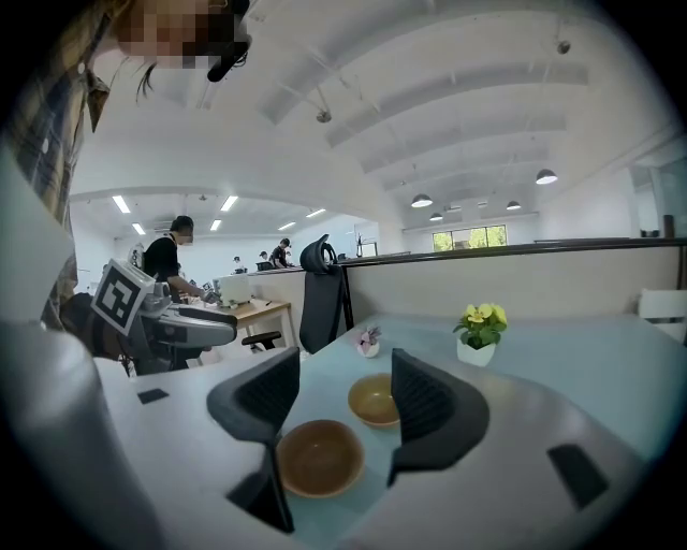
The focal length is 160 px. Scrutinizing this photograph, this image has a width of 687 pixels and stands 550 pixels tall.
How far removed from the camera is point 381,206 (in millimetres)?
4992

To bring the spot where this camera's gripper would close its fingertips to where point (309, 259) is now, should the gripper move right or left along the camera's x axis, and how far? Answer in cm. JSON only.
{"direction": "left", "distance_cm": 16.1}

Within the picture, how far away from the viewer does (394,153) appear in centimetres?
331.9

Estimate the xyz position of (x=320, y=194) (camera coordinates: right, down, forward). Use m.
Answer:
(-0.517, -1.648, 3.257)

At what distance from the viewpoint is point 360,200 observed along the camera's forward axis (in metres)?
4.22

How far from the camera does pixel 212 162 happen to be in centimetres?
165.7

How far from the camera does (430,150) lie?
3.07 m

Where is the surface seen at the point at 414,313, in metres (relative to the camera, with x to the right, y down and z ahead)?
(0.303, 0.178, 0.655)

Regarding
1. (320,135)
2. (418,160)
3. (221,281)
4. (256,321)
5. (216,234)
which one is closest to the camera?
(256,321)

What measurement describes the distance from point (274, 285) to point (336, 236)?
14.530 feet

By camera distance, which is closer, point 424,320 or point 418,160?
point 424,320

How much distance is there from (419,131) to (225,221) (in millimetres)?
5873

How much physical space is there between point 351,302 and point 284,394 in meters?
0.80

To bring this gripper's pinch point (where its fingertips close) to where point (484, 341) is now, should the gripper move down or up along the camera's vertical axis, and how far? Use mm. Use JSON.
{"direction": "down", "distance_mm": 92}

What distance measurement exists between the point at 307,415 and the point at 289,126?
3.68m

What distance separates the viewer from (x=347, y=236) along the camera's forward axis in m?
5.39

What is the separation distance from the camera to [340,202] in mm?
3708

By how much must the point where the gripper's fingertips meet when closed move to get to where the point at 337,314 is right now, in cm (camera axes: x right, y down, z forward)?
(-1.8, 10.0, 46.5)

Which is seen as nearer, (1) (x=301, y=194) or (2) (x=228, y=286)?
(2) (x=228, y=286)

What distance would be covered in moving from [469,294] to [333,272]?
53.2 cm

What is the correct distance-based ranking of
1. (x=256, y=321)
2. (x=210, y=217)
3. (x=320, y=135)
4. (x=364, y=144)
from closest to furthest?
(x=256, y=321)
(x=320, y=135)
(x=364, y=144)
(x=210, y=217)

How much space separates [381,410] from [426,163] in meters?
4.96

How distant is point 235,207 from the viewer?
4.01m

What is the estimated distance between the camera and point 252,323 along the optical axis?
37.95 inches

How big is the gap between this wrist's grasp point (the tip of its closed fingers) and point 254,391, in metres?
0.06

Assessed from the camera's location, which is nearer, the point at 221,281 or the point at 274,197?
the point at 221,281

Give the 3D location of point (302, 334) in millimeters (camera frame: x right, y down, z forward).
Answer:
(-251, 372, 906)
